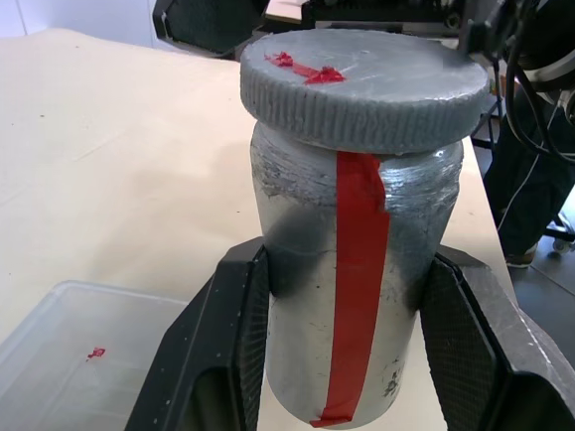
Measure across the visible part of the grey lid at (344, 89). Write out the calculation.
True span ≈ 4.2 cm
Edges: (241, 85), (485, 96)
Span in pixels = √((485 - 241)² + (96 - 85)²) = 244 px
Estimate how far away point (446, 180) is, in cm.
7.0
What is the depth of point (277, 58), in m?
0.070
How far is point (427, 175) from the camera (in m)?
0.068
